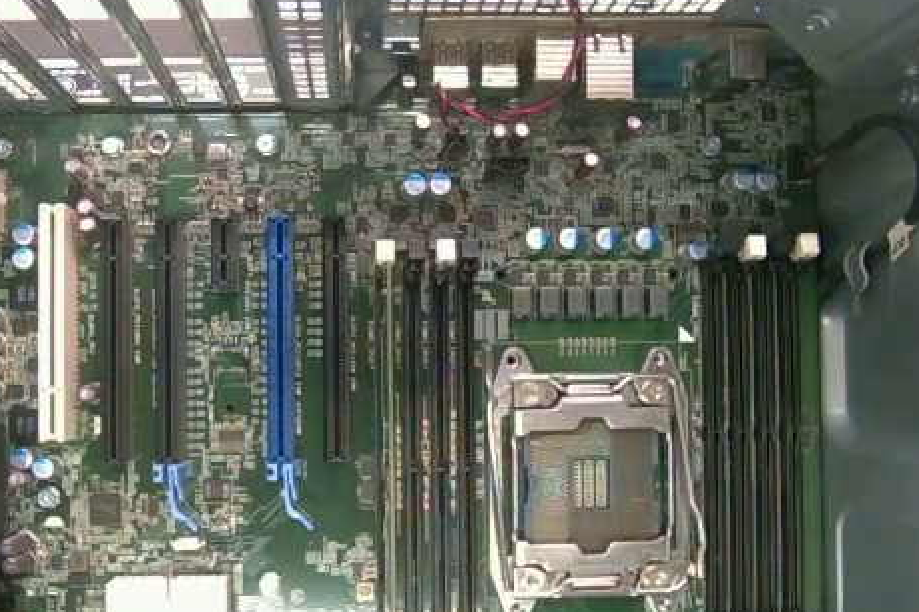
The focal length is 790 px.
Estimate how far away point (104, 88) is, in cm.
27.8
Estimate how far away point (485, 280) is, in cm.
30.1
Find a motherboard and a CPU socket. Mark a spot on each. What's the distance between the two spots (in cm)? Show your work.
Motherboard: at (333, 373), depth ≈ 29.8 cm
CPU socket: at (591, 487), depth ≈ 29.8 cm
Difference across the image ≈ 10.7 cm
Depth difference = 29.8 − 29.8 = 0.0 cm
Distance = √(difference across the image² + depth difference²) = √(10.7² + 0.0²) = 10.7 cm
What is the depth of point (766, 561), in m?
0.298
